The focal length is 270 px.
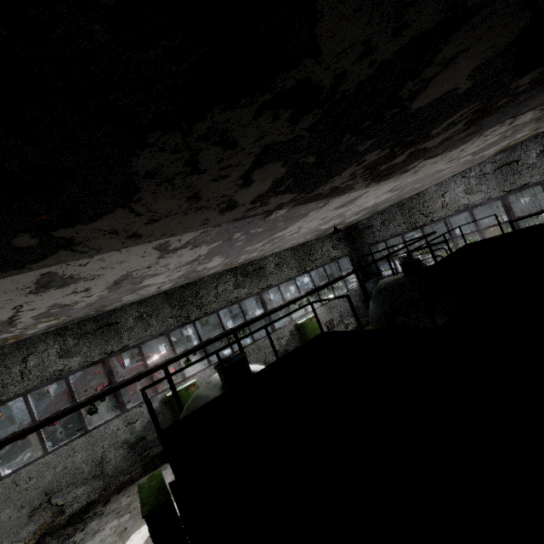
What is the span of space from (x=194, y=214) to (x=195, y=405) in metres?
4.53

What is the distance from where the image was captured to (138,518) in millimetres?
8711

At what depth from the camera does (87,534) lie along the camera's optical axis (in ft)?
29.5

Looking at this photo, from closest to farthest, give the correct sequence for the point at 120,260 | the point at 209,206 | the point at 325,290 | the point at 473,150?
the point at 209,206 < the point at 120,260 < the point at 473,150 < the point at 325,290

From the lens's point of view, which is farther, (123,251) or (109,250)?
(123,251)

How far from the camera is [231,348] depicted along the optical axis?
1418cm

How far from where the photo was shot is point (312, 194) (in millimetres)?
5891

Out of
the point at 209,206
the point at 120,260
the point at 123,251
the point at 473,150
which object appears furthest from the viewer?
the point at 473,150

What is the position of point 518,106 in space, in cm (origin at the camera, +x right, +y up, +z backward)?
(501, 337, -554)

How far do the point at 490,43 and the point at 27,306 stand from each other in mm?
8362

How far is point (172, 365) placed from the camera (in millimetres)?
18906

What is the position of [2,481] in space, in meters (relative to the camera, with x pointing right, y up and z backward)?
(-9.23, -7.17, -9.30)

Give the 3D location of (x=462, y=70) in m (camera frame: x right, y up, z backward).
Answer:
(2.13, 2.25, -3.03)

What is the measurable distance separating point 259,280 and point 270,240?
5.69 metres

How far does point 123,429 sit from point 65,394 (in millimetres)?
8887

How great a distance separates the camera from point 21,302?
5141mm

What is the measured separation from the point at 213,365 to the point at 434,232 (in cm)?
1358

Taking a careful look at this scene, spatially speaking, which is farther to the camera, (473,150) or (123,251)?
(473,150)

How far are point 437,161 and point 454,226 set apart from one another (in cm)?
4395

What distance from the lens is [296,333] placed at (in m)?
16.2

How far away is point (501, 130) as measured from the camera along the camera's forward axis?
23.9 feet

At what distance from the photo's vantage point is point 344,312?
18422mm

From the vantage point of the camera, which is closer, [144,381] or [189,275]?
[189,275]
